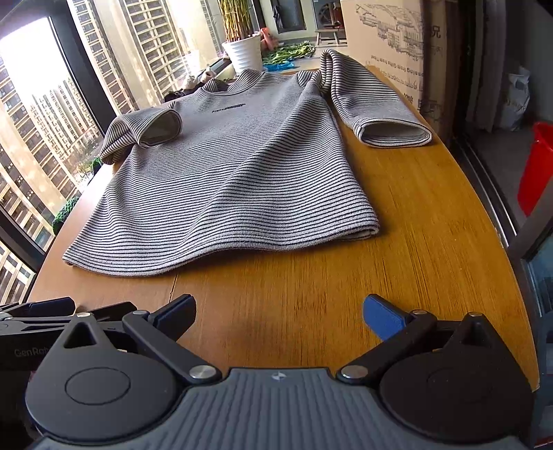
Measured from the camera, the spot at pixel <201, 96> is 41.5 cm away.
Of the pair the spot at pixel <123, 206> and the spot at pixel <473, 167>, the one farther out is the spot at pixel <473, 167>.
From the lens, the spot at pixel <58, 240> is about 28.2 cm away.
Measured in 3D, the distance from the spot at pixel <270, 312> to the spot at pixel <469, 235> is 16.6 cm.
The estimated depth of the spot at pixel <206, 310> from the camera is 17.4 cm.
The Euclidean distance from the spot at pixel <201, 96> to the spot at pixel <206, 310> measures 40.3 cm.
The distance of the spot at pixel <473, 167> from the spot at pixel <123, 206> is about 116.6 cm.
